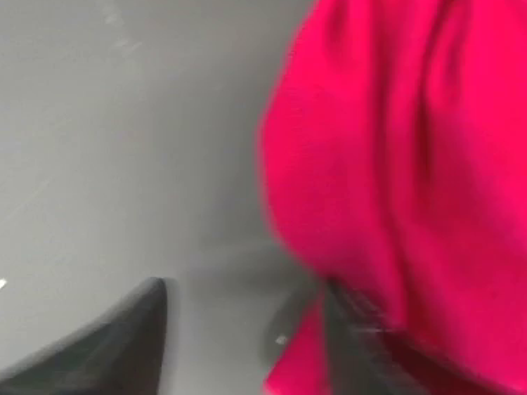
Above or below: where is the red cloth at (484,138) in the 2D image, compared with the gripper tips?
above

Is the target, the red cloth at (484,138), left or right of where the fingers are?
right

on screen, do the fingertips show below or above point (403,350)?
above

